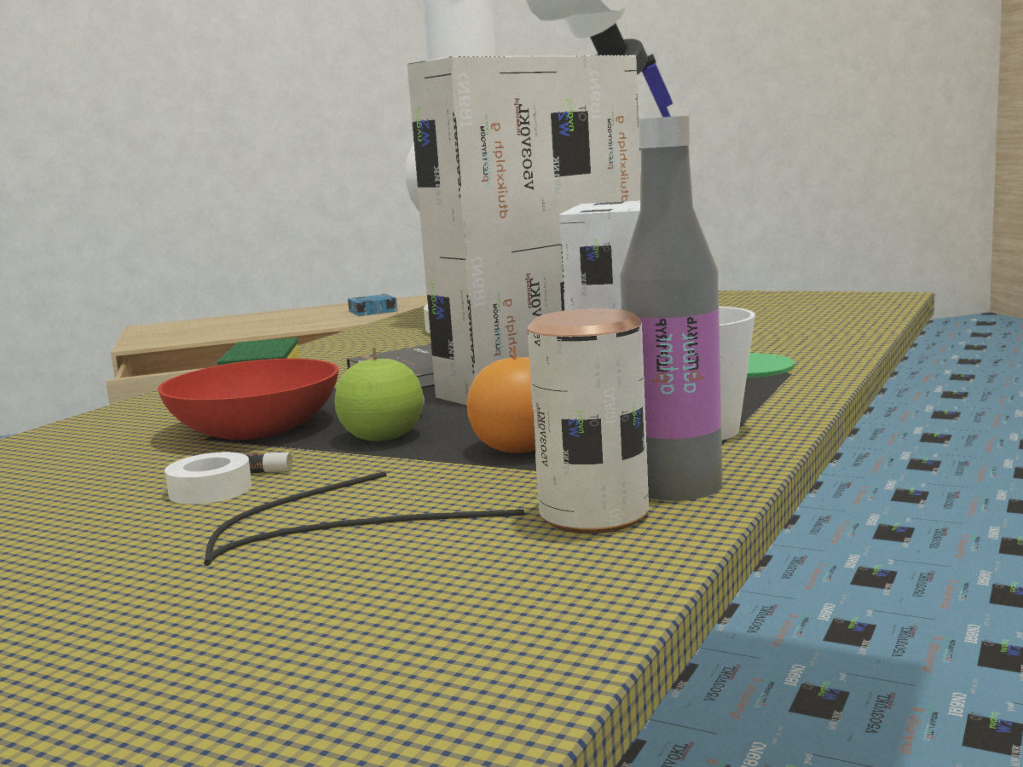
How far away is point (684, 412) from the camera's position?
2.080ft

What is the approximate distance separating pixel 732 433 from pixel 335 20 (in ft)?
10.373

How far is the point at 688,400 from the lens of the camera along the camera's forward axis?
24.91 inches

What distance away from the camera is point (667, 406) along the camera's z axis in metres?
0.634

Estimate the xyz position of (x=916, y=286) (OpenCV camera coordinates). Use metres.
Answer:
(1.697, -0.406, 4.381)

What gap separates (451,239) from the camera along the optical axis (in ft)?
2.894

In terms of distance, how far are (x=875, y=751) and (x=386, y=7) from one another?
9.681 feet

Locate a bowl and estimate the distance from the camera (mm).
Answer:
[252,409], 810 mm

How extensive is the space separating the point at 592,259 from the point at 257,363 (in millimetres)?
329

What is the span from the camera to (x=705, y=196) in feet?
13.281

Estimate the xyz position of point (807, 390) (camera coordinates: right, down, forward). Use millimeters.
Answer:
(252, 6, 887)

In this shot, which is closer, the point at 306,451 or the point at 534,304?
the point at 306,451

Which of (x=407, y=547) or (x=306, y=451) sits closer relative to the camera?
(x=407, y=547)

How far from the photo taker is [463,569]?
566 mm

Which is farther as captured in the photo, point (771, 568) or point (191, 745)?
point (771, 568)

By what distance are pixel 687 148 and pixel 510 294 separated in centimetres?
31.3

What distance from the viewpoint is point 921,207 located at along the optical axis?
4.310 metres

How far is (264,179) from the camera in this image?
3605 mm
